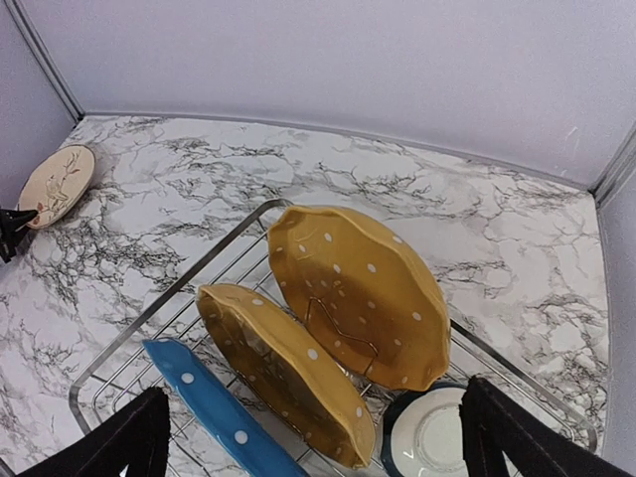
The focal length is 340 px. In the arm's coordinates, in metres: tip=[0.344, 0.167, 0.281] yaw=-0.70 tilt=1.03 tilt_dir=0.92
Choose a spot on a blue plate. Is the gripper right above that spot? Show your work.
Blue plate: at (233, 426)
Where the gripper would land: (326, 421)
Gap right in the image ≈ -0.051 m
Gap up in the image ≈ -0.005 m
Image right, in the arm's axes = (cos(yaw), sin(yaw)) = (cos(-0.70), sin(-0.70)) = (0.765, -0.644)
Image up, in the arm's axes = (-sin(yaw), cos(yaw)) = (0.644, 0.765)
Move = gap right × image right + gap up × image up = -0.051 × (0.765, -0.644) + (-0.005) × (0.644, 0.765) = (-0.042, 0.029) m
Goal = tip + move = (0.344, 0.167) + (-0.042, 0.029) = (0.302, 0.196) m
Distance to move = √((-0.042)² + 0.029²) = 0.051 m
Lined up (within 0.02 m)? 0.051 ≥ 0.02, so no
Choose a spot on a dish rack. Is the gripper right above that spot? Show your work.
Dish rack: at (122, 372)
Where the gripper would land: (326, 421)
Gap right in the image ≈ -0.265 m
Gap up in the image ≈ 0.050 m
Image right, in the arm's axes = (cos(yaw), sin(yaw)) = (cos(-0.70), sin(-0.70)) = (0.765, -0.644)
Image up, in the arm's axes = (-sin(yaw), cos(yaw)) = (0.644, 0.765)
Move = gap right × image right + gap up × image up = -0.265 × (0.765, -0.644) + 0.050 × (0.644, 0.765) = (-0.171, 0.209) m
Goal = tip + move = (0.344, 0.167) + (-0.171, 0.209) = (0.173, 0.376) m
Distance to move = √((-0.171)² + 0.209²) = 0.270 m
Lined up (within 0.02 m)? 0.270 ≥ 0.02, so no
